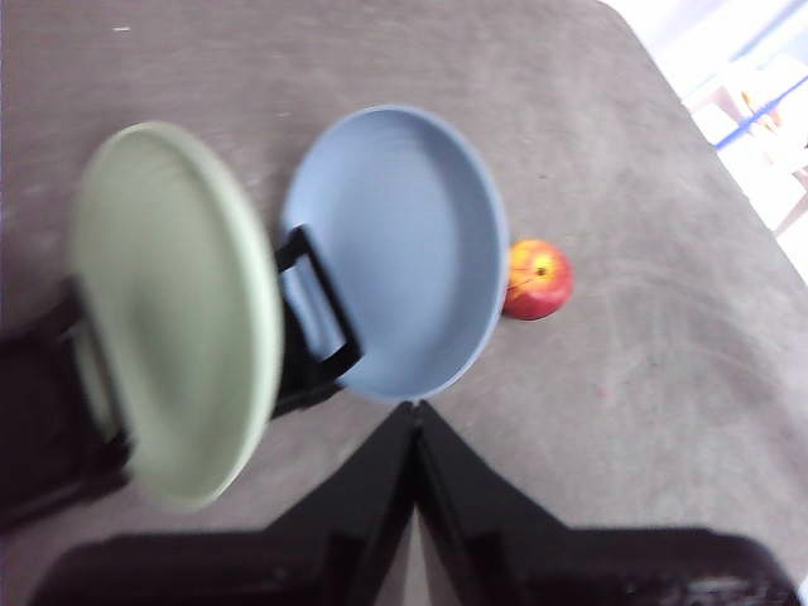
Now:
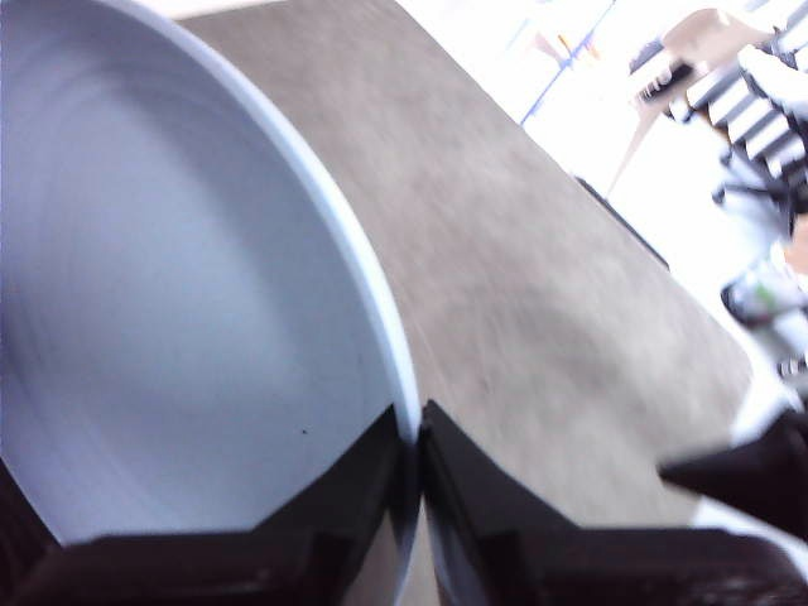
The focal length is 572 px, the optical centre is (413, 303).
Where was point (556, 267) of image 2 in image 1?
[731, 285]
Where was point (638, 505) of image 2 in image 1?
[771, 513]
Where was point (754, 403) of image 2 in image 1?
out of view
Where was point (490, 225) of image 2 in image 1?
[678, 230]
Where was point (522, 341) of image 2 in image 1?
[691, 338]
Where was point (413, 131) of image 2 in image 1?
[624, 132]
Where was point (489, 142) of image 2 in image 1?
[688, 159]
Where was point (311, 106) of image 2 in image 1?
[544, 89]
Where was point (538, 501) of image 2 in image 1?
on the gripper
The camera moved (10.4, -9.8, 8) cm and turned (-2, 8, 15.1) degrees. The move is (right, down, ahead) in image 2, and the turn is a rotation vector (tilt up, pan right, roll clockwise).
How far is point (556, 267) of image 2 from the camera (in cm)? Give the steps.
Match in image 1: (731, 285)
Lens distortion: small
With the camera's turn undone = (731, 285) rotated by (2, -8, -15.1) degrees = (618, 200)
Shift in y = 200 - 267 = -67 px
Pixels from centre = 200 - 303 = -103 px
Depth = (focal length · move down - pixels from centre · move ahead) / shift = (572 · (-9.8) - (-103) · 8) / (-67) = (-5605.6 - (-824)) / (-67) = -4781.6 / (-67) = 71.4 cm
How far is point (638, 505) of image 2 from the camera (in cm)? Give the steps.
Match in image 1: (771, 513)
Lens distortion: small
With the camera's turn undone = (771, 513) rotated by (2, -8, -15.1) degrees = (701, 394)
Shift in y = 394 - 505 = -111 px
Pixels from centre = 394 - 303 = 91 px
Depth = (focal length · move down - pixels from centre · move ahead) / shift = (572 · (-9.8) - 91 · 8) / (-111) = (-5605.6 - 728) / (-111) = -6333.6 / (-111) = 57.1 cm
